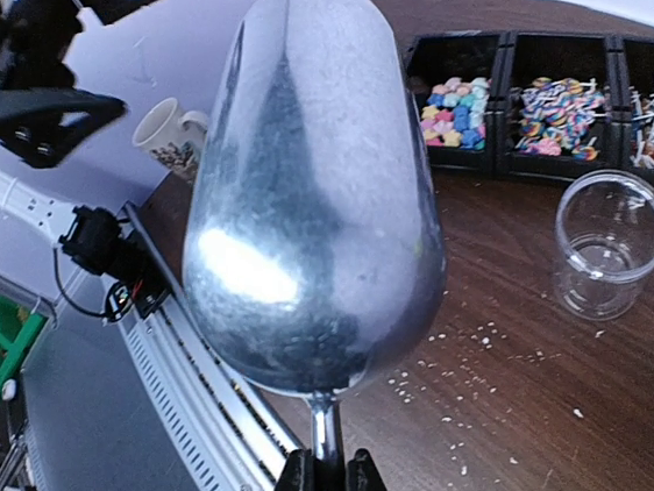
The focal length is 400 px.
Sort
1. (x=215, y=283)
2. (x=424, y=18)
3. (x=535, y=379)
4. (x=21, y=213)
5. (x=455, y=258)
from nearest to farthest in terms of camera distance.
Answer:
(x=215, y=283), (x=535, y=379), (x=455, y=258), (x=21, y=213), (x=424, y=18)

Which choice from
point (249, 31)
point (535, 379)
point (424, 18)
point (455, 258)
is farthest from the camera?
point (424, 18)

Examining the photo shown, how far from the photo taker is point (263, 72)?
8.1 cm

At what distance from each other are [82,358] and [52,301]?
0.220 metres

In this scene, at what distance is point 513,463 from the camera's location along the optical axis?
25.6 centimetres

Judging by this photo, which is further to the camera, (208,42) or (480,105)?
(208,42)

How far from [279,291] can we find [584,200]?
0.284m

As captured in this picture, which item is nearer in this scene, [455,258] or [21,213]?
[455,258]

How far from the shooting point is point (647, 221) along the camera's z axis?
0.731 ft

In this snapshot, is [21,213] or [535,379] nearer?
[535,379]

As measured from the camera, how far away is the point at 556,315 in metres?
0.296

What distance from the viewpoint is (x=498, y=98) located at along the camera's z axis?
0.335 meters

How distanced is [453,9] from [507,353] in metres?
0.560

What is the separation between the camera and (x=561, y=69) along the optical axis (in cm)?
37.3

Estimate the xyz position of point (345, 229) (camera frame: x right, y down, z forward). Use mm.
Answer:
(3, -3, 63)

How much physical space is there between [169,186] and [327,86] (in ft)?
2.237

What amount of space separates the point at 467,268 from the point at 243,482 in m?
0.311

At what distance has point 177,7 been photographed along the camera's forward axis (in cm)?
61.5

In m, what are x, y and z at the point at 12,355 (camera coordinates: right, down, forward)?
(-0.707, 0.242, 0.665)

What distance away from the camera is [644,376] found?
234 mm

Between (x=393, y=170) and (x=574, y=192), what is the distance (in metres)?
0.242

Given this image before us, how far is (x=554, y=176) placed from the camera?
32.1cm

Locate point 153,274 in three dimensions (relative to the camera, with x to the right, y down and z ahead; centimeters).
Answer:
(-26.7, 4.3, 56.5)
